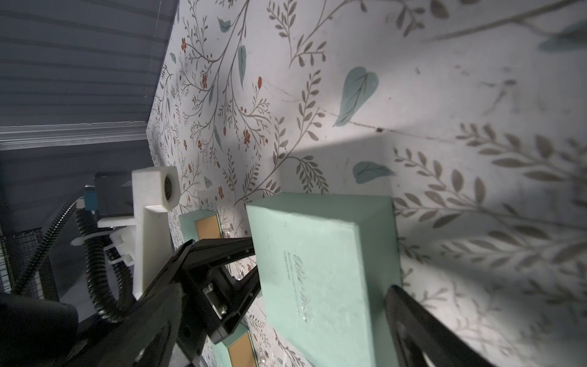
Give me the depth of pixel (366, 80). Answer in cm. Format: JSON

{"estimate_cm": 10.5}

What's the depth to pixel (450, 246)? Answer in cm. Format: JSON

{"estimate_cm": 9.1}

What's the straight distance from pixel (366, 80) over to pixel (328, 305)? Answer in cm. Format: JSON

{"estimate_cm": 10.8}

Please estimate how far pixel (112, 222) lies from pixel (112, 154). Answer in cm. Format: JSON

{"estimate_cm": 70.6}

depth of pixel (118, 53)
Answer in cm. Format: JSON

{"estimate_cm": 38.5}

Is distance camera to pixel (280, 83) smaller than 6 centimetres? Format: JSON

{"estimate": false}

